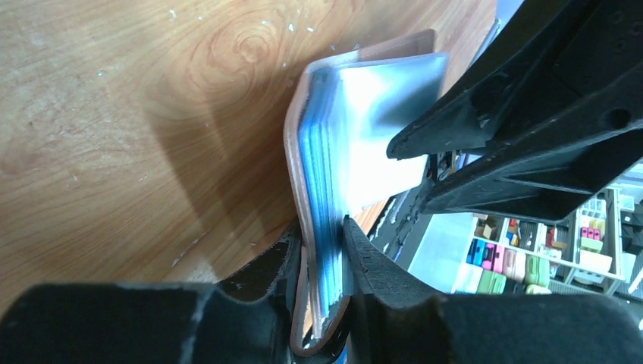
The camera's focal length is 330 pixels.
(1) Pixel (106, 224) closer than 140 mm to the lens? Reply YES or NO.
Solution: YES
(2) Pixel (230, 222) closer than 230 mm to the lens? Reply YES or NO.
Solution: YES
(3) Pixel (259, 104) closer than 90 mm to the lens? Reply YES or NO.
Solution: NO
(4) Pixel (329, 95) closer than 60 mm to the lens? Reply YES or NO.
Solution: NO
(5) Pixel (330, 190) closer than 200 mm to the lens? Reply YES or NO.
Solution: YES
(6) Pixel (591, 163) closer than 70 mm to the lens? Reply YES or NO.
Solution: NO
